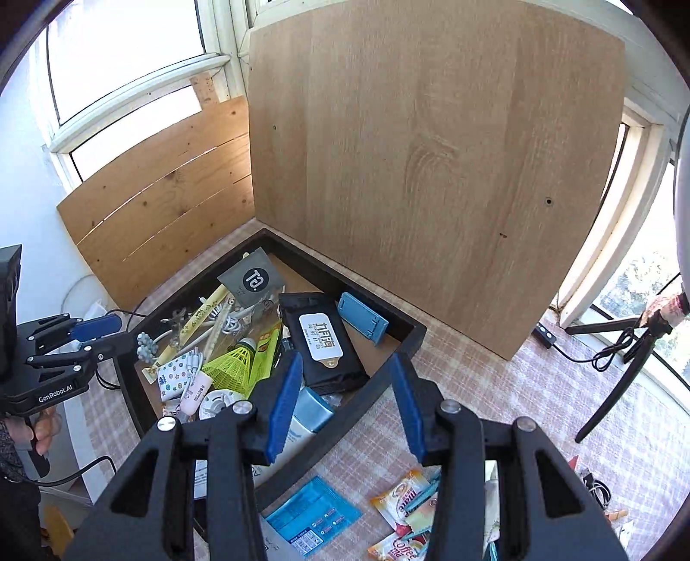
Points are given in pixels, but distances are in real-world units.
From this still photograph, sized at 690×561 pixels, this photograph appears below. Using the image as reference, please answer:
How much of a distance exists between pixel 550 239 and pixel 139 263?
63.9 centimetres

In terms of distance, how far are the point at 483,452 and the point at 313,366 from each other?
0.247 meters

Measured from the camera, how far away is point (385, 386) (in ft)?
0.932

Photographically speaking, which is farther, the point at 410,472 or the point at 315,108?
the point at 315,108

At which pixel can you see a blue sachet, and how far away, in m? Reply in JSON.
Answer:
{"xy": [313, 514], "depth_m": 0.203}

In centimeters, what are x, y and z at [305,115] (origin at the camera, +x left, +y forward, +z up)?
(5.9, 32.8, 25.4)

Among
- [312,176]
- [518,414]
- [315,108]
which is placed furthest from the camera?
[312,176]

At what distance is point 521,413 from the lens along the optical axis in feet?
0.824

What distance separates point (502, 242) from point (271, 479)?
33.3 cm

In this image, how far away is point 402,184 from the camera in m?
0.292

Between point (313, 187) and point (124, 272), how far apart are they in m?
0.400

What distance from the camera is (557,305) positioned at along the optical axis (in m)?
0.327

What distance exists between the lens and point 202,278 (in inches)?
15.07

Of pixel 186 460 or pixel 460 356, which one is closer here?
pixel 186 460

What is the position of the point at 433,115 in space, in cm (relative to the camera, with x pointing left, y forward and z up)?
(-9.1, 22.2, 17.9)

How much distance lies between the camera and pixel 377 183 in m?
0.315

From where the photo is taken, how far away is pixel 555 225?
193 mm

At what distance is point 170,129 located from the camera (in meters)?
0.359
